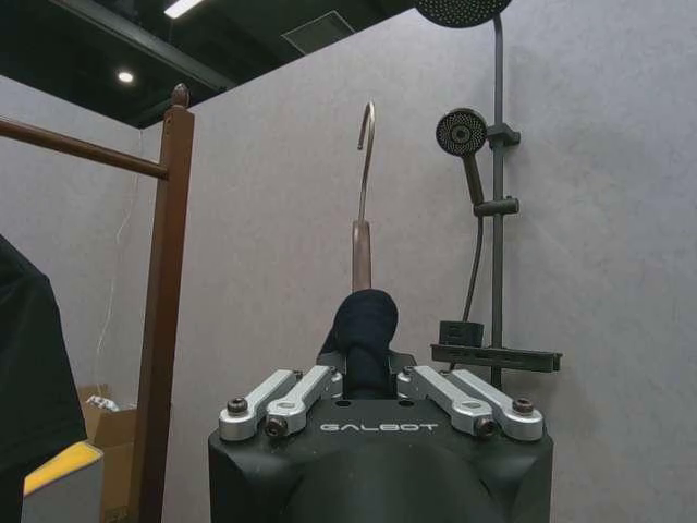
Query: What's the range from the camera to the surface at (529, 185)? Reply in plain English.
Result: The surface at (529, 185) sits about 1.08 m away.
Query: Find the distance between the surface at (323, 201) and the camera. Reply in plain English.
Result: Roughly 1.49 m.
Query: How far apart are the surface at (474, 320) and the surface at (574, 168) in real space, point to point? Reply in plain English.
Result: Around 0.44 m, point to point.
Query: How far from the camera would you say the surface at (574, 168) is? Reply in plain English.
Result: It's 1.02 m away.
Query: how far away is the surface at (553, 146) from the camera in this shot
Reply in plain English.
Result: It's 1.05 m away.
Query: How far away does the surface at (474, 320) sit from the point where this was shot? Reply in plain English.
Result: The surface at (474, 320) sits about 1.11 m away.
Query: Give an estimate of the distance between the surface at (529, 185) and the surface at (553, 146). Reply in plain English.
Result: It's about 0.11 m.
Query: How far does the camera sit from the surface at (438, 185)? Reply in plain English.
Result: Its depth is about 1.23 m.
